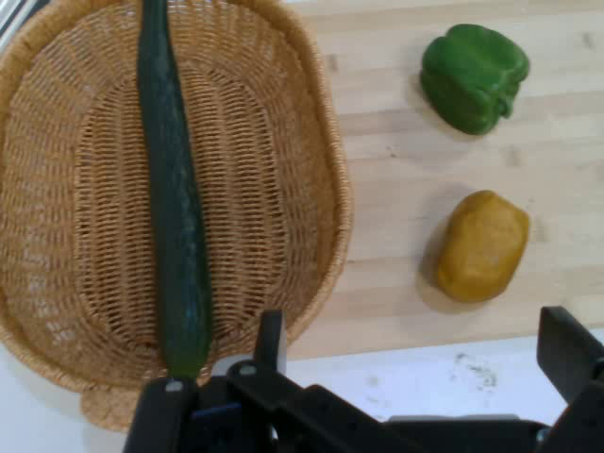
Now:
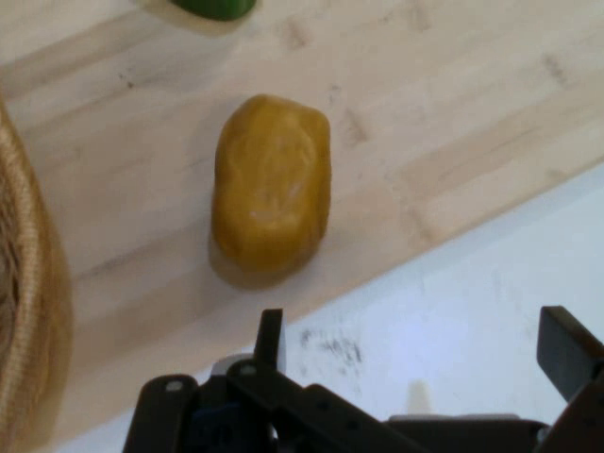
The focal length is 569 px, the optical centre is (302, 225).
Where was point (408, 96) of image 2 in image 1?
[582, 223]
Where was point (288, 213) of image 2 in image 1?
[491, 269]
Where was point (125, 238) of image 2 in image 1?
[364, 249]
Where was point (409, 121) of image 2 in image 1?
[578, 240]
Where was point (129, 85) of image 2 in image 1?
[392, 155]
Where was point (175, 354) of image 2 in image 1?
[377, 333]
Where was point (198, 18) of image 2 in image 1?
[450, 126]
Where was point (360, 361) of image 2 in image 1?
[494, 385]
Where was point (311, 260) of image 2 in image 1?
[484, 308]
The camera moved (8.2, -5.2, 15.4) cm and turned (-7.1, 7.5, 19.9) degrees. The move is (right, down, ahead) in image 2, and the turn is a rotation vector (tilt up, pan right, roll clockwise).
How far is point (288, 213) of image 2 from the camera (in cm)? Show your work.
Same point in image 1: (491, 269)
Lens distortion: small
With the camera's turn undone = (491, 269) rotated by (7.1, -7.5, -19.9) degrees = (405, 147)
Shift in x = 405 - 288 = 117 px
Pixels from centre = 405 - 302 = 103 px
Depth = (focal length * move right - pixels from centre * move ahead) / shift = (569 * 8.2 - 103 * 15.4) / 117 = (4665.8 - 1586.2) / 117 = 3079.6 / 117 = 26.3 cm
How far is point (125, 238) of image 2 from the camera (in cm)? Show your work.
Same point in image 1: (364, 249)
Lens distortion: small
With the camera's turn undone = (364, 249) rotated by (7.1, -7.5, -19.9) degrees = (283, 170)
Shift in x = 283 - 125 = 158 px
Pixels from centre = 283 - 302 = -19 px
Depth = (focal length * move right - pixels from centre * move ahead) / shift = (569 * 8.2 - (-19) * 15.4) / 158 = (4665.8 - (-292.6)) / 158 = 4958.4 / 158 = 31.4 cm
